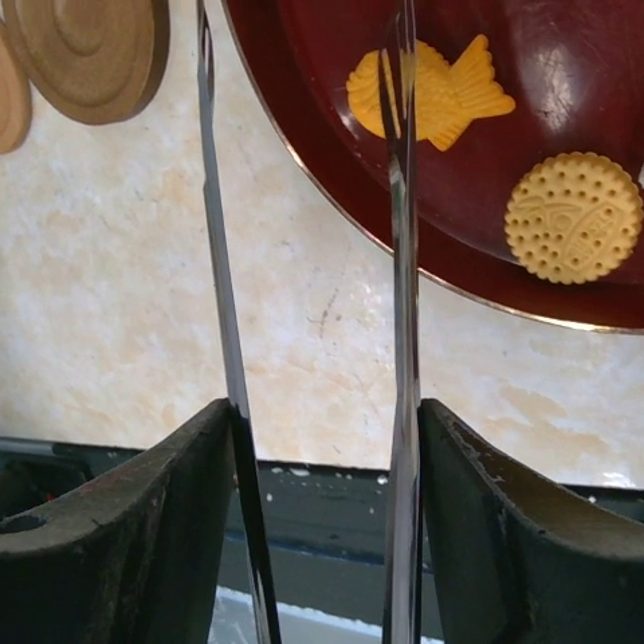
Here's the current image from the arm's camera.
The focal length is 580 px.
Q1. Panning which way, left or right, would bring the dotted biscuit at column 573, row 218 through the centre of the view before it exits?
A1. right

Q2. If arms enter from the left and right edges of the photo and the nearer arm always does the grasp, should the right arm take the dotted biscuit?
A2. yes

